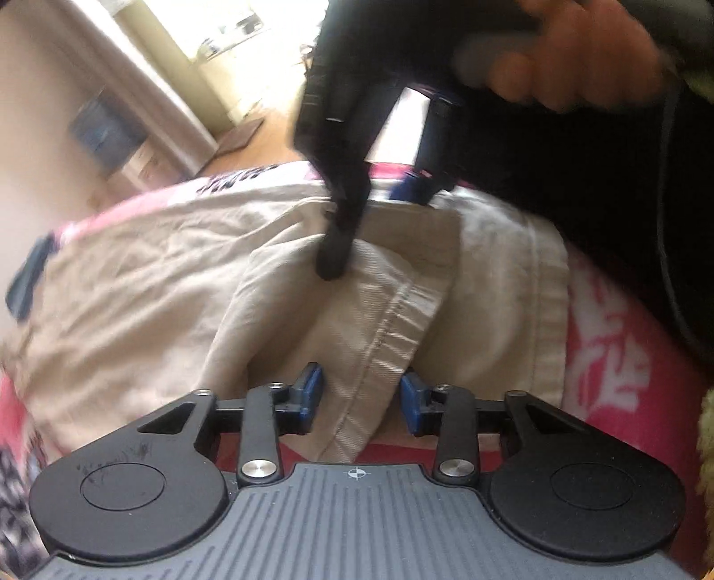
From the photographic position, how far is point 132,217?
34.8 centimetres

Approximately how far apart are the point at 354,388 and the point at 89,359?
29.8 centimetres

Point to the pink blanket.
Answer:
(616, 357)

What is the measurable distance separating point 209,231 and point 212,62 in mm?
1828

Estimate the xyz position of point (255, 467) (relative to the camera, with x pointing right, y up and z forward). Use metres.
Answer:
(-0.023, -0.039, 0.062)

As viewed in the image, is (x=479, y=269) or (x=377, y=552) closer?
(x=377, y=552)

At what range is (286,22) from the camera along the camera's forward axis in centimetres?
128.8

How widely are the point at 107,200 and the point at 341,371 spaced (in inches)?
75.13

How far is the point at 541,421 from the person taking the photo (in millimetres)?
80

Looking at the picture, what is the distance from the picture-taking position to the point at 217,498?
0.160 feet

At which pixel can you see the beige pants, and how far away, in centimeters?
(188, 277), 24.1 centimeters

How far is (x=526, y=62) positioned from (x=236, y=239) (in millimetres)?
221

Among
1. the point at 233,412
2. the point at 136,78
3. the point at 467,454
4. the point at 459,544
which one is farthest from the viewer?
the point at 136,78

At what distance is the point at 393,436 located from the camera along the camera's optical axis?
0.462 feet

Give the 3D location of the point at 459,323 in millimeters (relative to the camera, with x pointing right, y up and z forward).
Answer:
(48, -16, 154)

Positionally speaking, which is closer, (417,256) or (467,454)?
(467,454)

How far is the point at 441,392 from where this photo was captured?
0.335ft

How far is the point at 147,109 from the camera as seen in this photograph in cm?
120.1

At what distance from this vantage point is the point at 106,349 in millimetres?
243
